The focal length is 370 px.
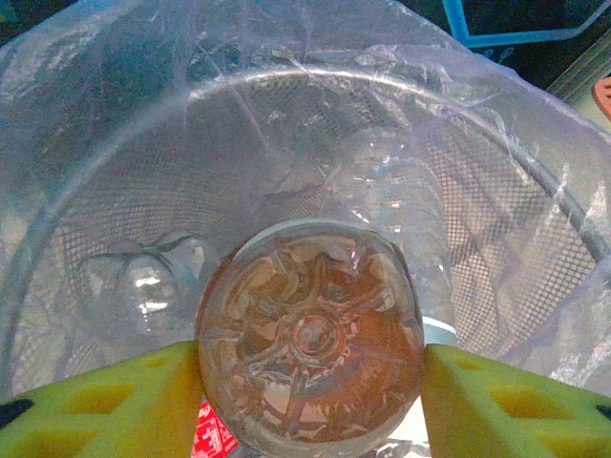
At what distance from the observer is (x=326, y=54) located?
180 mm

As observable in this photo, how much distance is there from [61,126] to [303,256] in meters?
0.09

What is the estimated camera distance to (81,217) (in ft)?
0.46

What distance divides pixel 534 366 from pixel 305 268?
0.15 meters

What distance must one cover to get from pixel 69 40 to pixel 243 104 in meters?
0.09

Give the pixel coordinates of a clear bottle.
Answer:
[310, 334]

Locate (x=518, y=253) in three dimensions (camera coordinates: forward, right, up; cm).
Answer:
(20.9, 12.1, -1.4)

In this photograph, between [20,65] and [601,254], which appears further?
[601,254]

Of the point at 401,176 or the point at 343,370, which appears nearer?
the point at 343,370

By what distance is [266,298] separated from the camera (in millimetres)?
96

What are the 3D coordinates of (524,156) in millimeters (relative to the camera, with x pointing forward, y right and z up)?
(192, 114, 37)

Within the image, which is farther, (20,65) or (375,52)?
(375,52)

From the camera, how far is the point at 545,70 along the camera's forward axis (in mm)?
576

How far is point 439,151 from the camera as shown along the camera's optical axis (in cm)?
21.8

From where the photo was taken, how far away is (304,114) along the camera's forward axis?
20.8 cm

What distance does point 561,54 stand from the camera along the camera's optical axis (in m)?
0.55

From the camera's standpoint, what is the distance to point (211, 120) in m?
0.18

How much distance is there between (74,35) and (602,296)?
226 millimetres
